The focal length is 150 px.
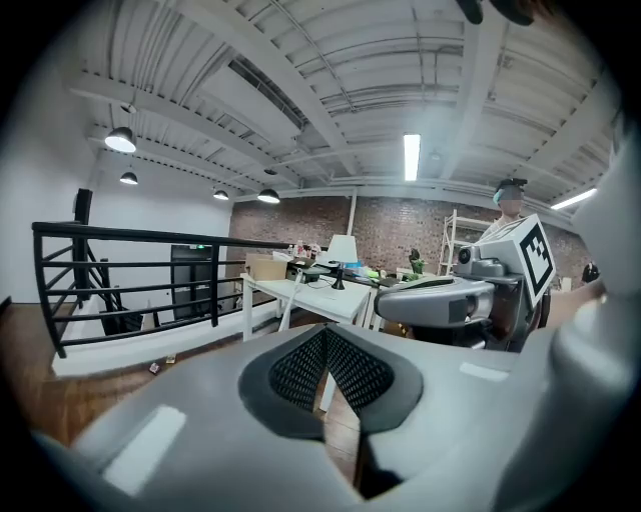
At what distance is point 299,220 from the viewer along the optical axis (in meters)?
4.455

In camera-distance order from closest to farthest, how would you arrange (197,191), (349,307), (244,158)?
(349,307)
(244,158)
(197,191)

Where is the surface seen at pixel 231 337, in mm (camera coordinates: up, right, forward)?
(-871, -914, 1295)

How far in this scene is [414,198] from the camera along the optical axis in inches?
119.99

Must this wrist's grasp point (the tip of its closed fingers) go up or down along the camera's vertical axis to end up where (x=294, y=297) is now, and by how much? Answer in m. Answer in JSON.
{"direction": "down", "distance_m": 0.187}

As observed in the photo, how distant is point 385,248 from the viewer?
131.37 inches

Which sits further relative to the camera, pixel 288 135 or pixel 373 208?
pixel 373 208

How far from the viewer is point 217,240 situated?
1.183 m

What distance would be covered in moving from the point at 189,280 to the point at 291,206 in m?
5.162

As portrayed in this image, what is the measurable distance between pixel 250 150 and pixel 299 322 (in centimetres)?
348.1

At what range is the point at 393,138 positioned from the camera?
2085 millimetres

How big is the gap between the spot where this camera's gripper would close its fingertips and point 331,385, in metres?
0.918

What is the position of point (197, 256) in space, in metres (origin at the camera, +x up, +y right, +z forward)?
(-0.161, -5.000, 5.136)

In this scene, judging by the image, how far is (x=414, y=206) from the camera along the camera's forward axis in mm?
3047

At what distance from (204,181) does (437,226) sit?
7655 millimetres

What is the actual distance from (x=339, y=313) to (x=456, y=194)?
386.0 cm

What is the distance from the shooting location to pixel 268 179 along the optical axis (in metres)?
4.771

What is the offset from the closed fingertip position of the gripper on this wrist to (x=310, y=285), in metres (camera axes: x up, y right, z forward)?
(-0.169, -0.078, 0.893)

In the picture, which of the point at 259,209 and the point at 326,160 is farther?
the point at 259,209

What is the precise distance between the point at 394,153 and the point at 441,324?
3.410 meters

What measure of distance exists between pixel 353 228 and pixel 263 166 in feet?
8.596

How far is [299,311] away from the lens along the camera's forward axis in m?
2.180

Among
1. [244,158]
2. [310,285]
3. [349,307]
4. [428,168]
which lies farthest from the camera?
[244,158]

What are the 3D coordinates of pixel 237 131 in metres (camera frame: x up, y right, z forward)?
(2.381, -1.636, 2.268)

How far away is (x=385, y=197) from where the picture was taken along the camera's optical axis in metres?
3.355

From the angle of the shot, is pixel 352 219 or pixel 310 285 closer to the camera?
pixel 310 285

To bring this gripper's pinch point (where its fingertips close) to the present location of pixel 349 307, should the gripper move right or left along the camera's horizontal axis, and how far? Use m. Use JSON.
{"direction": "right", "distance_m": 0.128}
